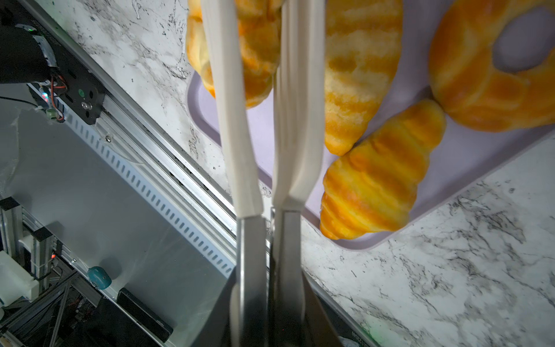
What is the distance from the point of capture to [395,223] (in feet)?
0.54

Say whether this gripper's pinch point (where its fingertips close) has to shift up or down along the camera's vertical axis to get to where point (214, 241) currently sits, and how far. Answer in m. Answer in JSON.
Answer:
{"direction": "down", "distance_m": 0.063}

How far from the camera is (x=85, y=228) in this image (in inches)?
17.25

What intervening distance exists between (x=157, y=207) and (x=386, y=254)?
1.137 ft

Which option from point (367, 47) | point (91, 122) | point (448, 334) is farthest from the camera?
point (91, 122)

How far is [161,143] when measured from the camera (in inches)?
11.02

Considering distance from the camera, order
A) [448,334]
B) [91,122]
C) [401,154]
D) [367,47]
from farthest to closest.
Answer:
[91,122] > [448,334] > [401,154] > [367,47]

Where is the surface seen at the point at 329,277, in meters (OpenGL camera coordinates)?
(0.085, -0.145, -0.271)

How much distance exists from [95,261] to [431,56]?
719mm

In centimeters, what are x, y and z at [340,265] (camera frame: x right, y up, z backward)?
(9.5, -12.3, -25.9)

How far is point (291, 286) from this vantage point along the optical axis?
0.06 meters

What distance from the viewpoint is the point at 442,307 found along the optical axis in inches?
9.23

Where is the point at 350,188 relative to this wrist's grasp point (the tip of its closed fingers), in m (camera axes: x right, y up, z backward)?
(0.071, 0.033, -0.073)

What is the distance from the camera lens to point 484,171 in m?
0.16

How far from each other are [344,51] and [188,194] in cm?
26.9

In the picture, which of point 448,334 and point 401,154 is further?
point 448,334

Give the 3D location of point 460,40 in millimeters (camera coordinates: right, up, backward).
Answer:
(125, 76, -126)

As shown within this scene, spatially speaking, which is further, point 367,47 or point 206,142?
point 206,142

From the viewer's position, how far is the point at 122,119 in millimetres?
283

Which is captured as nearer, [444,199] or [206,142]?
[444,199]

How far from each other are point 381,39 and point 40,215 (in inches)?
30.43

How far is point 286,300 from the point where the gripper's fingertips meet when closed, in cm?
3.7

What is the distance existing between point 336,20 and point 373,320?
346 millimetres

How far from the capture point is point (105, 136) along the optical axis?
30.3cm

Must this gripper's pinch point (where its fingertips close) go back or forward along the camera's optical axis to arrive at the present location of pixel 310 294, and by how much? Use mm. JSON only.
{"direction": "back", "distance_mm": 21}

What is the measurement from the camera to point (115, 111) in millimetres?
282

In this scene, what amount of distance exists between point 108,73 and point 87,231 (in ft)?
1.23
